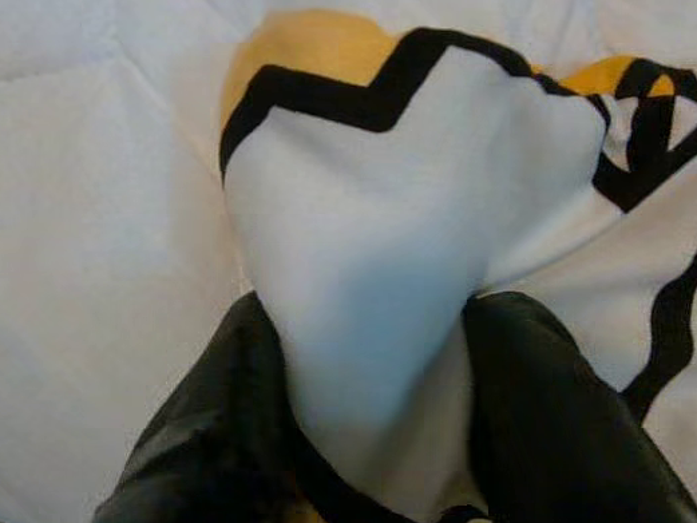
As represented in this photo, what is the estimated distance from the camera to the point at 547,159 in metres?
0.095

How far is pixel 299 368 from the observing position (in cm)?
7.3

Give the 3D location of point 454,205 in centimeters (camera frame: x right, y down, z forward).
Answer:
(1.5, -0.8, 8.0)

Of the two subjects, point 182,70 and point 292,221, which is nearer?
point 292,221

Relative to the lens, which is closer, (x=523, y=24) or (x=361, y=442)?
(x=361, y=442)

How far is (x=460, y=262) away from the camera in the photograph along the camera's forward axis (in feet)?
0.267

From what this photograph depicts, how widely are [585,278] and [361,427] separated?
52 mm

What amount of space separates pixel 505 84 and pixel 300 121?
3.6cm

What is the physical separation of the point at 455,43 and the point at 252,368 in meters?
0.062

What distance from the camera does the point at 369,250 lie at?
7.3 cm

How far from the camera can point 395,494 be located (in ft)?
0.260

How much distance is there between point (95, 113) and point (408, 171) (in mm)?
64

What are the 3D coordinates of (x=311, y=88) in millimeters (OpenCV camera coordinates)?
(-6, -27, 85)

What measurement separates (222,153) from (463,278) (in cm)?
4.4

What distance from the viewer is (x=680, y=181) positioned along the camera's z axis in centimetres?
10.5

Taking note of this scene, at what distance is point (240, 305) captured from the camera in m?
0.080

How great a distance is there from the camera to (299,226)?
0.242ft

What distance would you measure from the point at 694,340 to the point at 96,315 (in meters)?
0.114

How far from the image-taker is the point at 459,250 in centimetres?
8.1

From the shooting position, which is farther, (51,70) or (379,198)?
(51,70)

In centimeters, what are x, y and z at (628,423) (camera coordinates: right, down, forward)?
(3.3, 1.9, 6.5)
